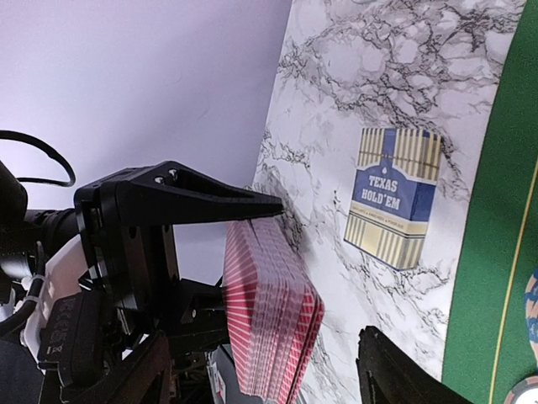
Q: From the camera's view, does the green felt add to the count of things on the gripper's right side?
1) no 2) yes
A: 2
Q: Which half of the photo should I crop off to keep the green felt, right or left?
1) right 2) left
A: 2
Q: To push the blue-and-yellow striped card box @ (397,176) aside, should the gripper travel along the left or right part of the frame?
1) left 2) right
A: 2
